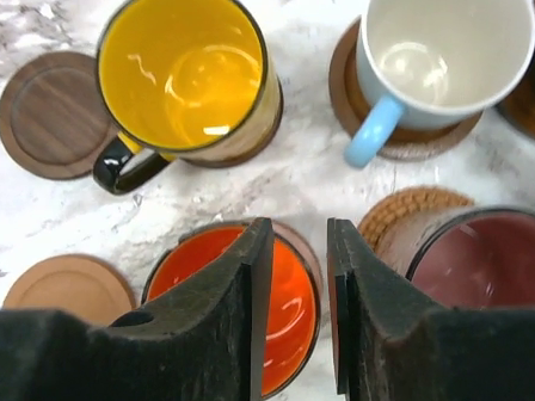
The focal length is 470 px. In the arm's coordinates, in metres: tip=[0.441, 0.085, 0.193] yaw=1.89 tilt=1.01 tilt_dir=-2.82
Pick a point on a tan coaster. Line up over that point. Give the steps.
Tan coaster: at (412, 199)
Going straight down, the gripper lands at: (310, 230)
Error right in the picture ≈ 0.070 m
Error up in the picture ≈ 0.019 m
Picture right, in the arm's axes = (cos(yaw), sin(yaw)) = (cos(1.89), sin(1.89)) = (-0.314, 0.949)
Picture up, in the arm's axes = (-sin(yaw), cos(yaw)) = (-0.949, -0.314)
Move = error right · picture right + error up · picture up = 0.070 · (-0.314, 0.949) + 0.019 · (-0.949, -0.314) = (-0.040, 0.060) m
New position = tip + move = (0.441, 0.085) + (-0.040, 0.060) = (0.401, 0.145) m
Distance to move = √((-0.040)² + 0.060²) = 0.072 m
Lined up to begin with (within 0.02 m)? 0.072 ≥ 0.02, so no
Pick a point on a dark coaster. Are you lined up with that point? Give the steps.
Dark coaster: at (54, 122)
Going straight down, the gripper lands at: (310, 230)
Error right in the picture ≈ -0.175 m
Error up in the picture ≈ 0.075 m
Picture right, in the arm's axes = (cos(yaw), sin(yaw)) = (cos(1.89), sin(1.89)) = (-0.314, 0.949)
Picture up, in the arm's axes = (-sin(yaw), cos(yaw)) = (-0.949, -0.314)
Move = error right · picture right + error up · picture up = -0.175 · (-0.314, 0.949) + 0.075 · (-0.949, -0.314) = (-0.016, -0.190) m
New position = tip + move = (0.441, 0.085) + (-0.016, -0.190) = (0.425, -0.105) m
Distance to move = √((-0.016)² + (-0.190)²) = 0.191 m
Lined up (within 0.02 m)? 0.191 ≥ 0.02, so no
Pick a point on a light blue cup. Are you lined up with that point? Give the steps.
Light blue cup: at (447, 30)
Going straight down, the gripper lands at: (310, 230)
Error right in the picture ≈ 0.086 m
Error up in the picture ≈ 0.119 m
Picture right, in the arm's axes = (cos(yaw), sin(yaw)) = (cos(1.89), sin(1.89)) = (-0.314, 0.949)
Picture up, in the arm's axes = (-sin(yaw), cos(yaw)) = (-0.949, -0.314)
Move = error right · picture right + error up · picture up = 0.086 · (-0.314, 0.949) + 0.119 · (-0.949, -0.314) = (-0.140, 0.044) m
New position = tip + move = (0.441, 0.085) + (-0.140, 0.044) = (0.301, 0.129) m
Distance to move = √((-0.140)² + 0.044²) = 0.147 m
Lined up (within 0.02 m)? 0.147 ≥ 0.02, so no
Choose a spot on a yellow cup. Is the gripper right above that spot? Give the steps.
Yellow cup: at (190, 88)
Going straight down, the gripper lands at: (310, 230)
Error right in the picture ≈ -0.079 m
Error up in the picture ≈ 0.095 m
Picture right, in the arm's axes = (cos(yaw), sin(yaw)) = (cos(1.89), sin(1.89)) = (-0.314, 0.949)
Picture up, in the arm's axes = (-sin(yaw), cos(yaw)) = (-0.949, -0.314)
Move = error right · picture right + error up · picture up = -0.079 · (-0.314, 0.949) + 0.095 · (-0.949, -0.314) = (-0.065, -0.105) m
New position = tip + move = (0.441, 0.085) + (-0.065, -0.105) = (0.376, -0.020) m
Distance to move = √((-0.065)² + (-0.105)²) = 0.123 m
Lined up (within 0.02 m)? 0.123 ≥ 0.02, so no
